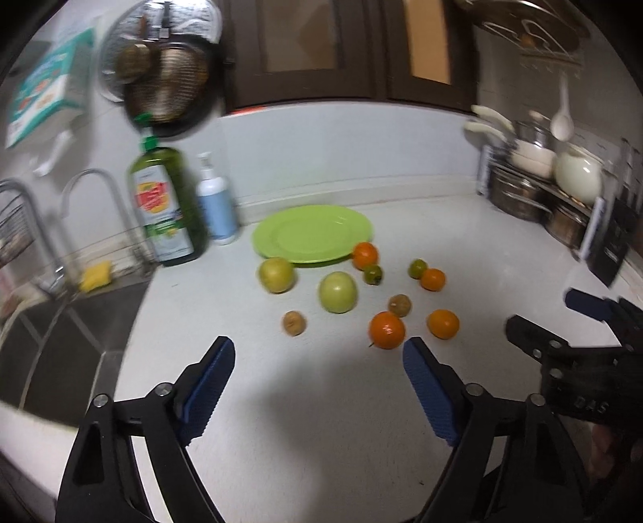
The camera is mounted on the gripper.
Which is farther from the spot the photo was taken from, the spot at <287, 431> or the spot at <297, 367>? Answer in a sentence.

That's the spot at <297, 367>.

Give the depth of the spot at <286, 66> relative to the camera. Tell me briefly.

0.423 m.

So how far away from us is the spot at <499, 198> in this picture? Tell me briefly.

Maybe 0.545 m.

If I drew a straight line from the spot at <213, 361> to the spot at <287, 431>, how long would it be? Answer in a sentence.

I'd say 0.147 m.

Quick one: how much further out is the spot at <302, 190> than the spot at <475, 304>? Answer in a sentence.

My estimate is 0.247 m.

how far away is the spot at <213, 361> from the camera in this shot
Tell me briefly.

Roughly 0.089 m.

